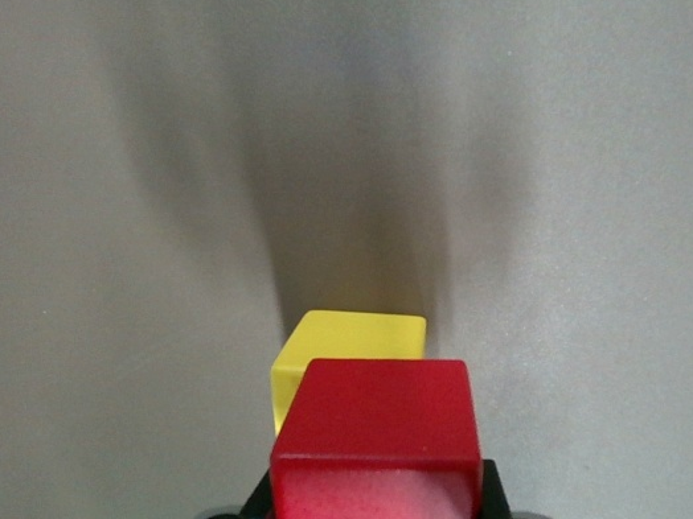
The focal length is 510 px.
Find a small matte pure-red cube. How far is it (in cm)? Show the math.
Position in the image: (374, 482)
Opposite edges: (270, 480), (480, 482)
Span in pixels = sqrt((480 - 270)^2 + (482 - 480)^2) = 210 px
Actual span ≈ 4.9 cm
Depth = focal length * actual span / span in pixels = 510 * 4.9 / 210 = 11.9 cm
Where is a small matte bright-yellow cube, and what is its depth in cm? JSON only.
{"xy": [348, 346], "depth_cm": 18.1}
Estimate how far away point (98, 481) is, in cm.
26.4
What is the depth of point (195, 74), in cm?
18.1
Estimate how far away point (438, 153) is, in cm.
18.6
